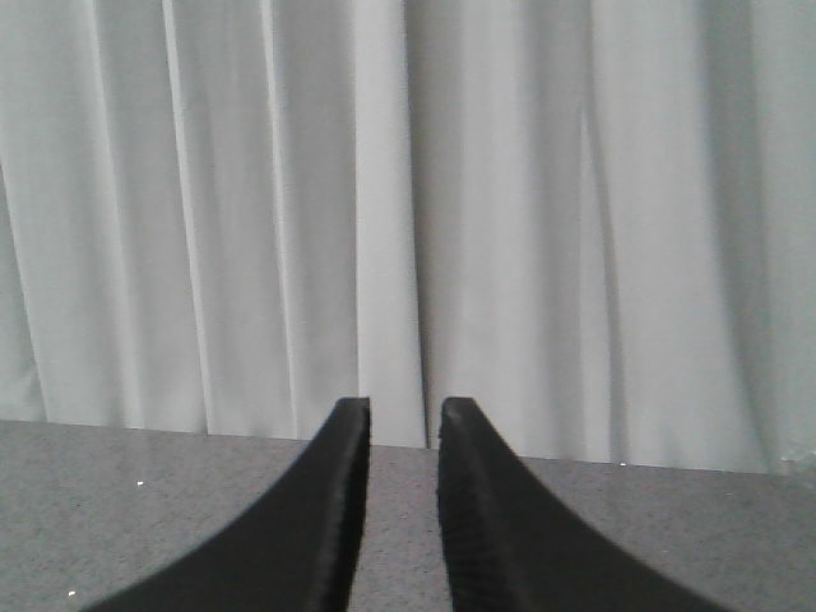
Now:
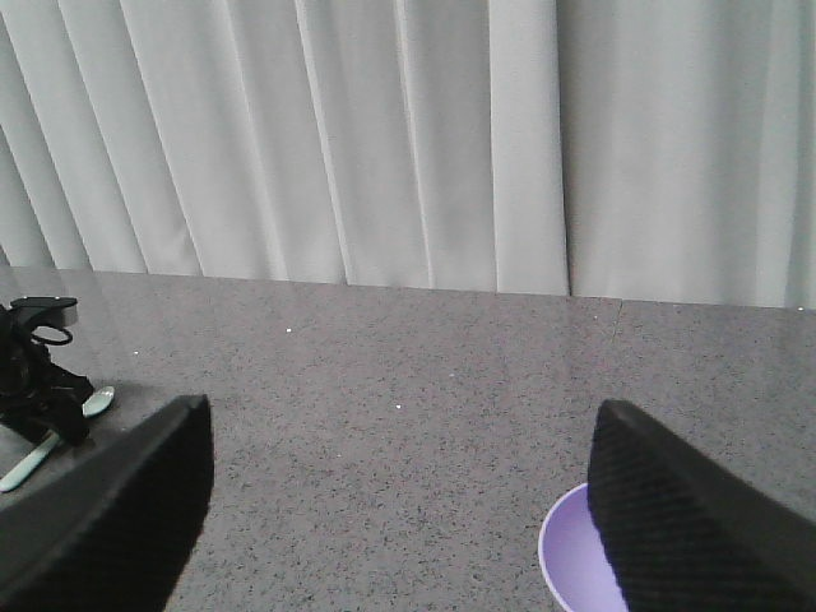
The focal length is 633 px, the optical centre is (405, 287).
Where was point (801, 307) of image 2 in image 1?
[623, 463]
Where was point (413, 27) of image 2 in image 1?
[292, 198]
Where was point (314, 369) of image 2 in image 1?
[164, 525]
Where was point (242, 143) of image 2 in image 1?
[111, 287]
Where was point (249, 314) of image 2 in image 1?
[96, 465]
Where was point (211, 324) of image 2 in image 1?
[50, 476]
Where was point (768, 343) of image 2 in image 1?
[596, 495]
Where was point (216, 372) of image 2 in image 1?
[52, 531]
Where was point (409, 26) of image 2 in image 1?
[288, 197]
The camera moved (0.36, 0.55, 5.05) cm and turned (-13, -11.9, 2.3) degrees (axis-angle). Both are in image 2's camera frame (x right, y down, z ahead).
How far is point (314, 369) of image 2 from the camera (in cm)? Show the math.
In image 1: (164, 525)
Lens distortion: small
Corrected for the turn = (164, 525) rotated by (13, 11.9, -2.3) degrees = (321, 369)
Disparity in x = 321 - 314 = 7 px, too small to triangulate
Estimated depth ≈ 73.3 cm
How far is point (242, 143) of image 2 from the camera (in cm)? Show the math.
In image 1: (111, 287)
Lens distortion: small
Corrected for the turn = (111, 287) rotated by (13, 11.9, -2.3) degrees = (252, 154)
Disparity in y = 154 - 143 = 11 px
Pixels from centre = 154 - 287 = -133 px
Depth = (focal length · move down - pixels from centre · move ahead) / disparity = (633 · 0.55 - (-133) · 5.05) / 11 = (348.15 - (-671.65)) / 11 = 1019.8 / 11 = 92.7 cm
